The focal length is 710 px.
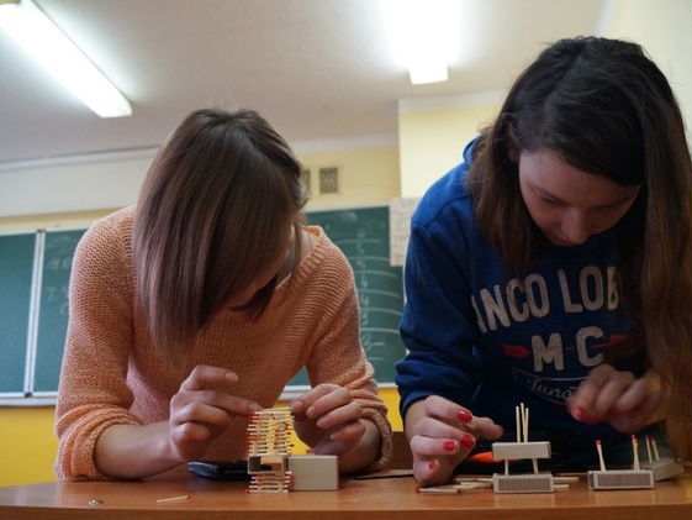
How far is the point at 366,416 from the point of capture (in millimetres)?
1011

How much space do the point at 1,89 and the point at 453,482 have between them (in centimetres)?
347

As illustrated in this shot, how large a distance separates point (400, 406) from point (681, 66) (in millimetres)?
1498

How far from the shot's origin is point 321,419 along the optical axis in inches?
32.8

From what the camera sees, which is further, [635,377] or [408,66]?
[408,66]

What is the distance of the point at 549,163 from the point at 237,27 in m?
2.50

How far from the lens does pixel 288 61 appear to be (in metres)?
3.29

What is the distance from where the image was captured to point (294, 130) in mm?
4031

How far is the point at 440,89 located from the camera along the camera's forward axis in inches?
144

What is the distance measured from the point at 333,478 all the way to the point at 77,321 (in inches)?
19.3

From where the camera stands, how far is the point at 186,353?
1.00m

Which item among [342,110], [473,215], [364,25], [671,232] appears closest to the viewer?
[671,232]

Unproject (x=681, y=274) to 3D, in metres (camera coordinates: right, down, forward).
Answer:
(0.37, 0.02, 0.78)

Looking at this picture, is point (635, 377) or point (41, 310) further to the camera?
point (41, 310)

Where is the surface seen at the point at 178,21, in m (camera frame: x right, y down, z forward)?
(-0.70, -1.00, 2.99)

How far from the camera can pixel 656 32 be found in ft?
7.22

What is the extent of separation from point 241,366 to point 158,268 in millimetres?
273

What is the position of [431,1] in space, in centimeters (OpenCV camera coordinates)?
(34, -103, 283)

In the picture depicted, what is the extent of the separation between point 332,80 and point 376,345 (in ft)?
4.46

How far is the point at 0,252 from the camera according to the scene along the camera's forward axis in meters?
4.31

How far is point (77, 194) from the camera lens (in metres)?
4.35

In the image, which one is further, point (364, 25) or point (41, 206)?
point (41, 206)

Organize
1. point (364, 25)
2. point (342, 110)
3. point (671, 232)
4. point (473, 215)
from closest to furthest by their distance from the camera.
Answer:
point (671, 232), point (473, 215), point (364, 25), point (342, 110)
